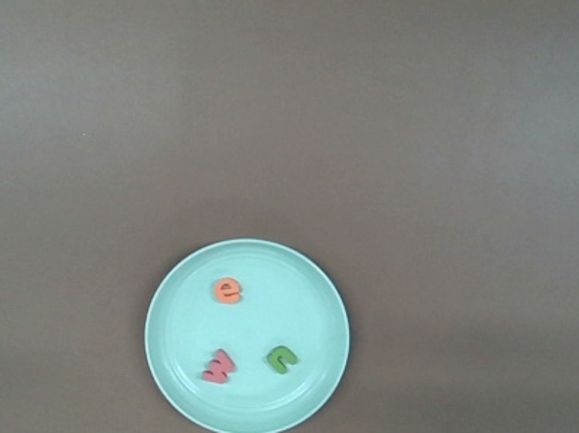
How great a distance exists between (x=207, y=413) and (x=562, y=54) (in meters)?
0.486

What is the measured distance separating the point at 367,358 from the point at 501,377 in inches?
5.42

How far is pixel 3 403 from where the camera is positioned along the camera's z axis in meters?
0.554

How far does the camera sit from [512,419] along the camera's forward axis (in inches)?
22.69

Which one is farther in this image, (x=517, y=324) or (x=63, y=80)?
(x=517, y=324)

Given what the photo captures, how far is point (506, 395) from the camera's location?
57.4 cm

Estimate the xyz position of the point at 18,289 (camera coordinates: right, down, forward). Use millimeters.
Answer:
(-275, 74, 547)

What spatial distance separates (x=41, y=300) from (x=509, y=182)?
0.477 metres

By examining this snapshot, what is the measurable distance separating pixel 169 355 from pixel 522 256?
36.3cm

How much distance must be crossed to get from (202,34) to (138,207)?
0.175 metres

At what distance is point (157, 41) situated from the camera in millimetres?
538

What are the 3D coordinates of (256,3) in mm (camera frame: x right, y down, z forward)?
(-31, -198, 539)

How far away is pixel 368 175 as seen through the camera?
55.4 centimetres

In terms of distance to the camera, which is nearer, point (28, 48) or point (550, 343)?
point (28, 48)

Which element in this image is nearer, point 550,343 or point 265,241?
point 265,241

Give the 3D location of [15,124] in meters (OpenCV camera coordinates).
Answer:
(-0.267, -0.090, 0.536)

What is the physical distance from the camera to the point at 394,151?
0.554 m

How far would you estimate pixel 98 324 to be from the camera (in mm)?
553

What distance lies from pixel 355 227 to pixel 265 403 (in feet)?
0.656

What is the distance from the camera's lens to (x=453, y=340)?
56.9 centimetres

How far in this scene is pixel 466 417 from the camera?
574mm
